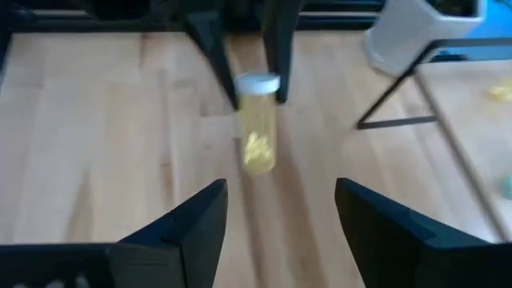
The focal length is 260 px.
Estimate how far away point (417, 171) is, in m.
0.403
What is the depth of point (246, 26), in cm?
46.8
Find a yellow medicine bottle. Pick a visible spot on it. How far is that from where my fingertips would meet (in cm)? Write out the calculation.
Where the fingertips would meet: pixel (286, 188), depth ≈ 10.9 cm
Yellow medicine bottle: pixel (257, 84), depth ≈ 15.6 cm
Ahead = object depth - fingertip depth = 15.6 - 10.9 = 4.7 cm
Right of the fingertips ≈ -1.3 cm
Down from the fingertips ≈ -5.4 cm
Total distance = √(ahead² + right² + down²) = √(4.7² + (-1.3)² + (-5.4)²) = 7.3 cm
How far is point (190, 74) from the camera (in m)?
0.418
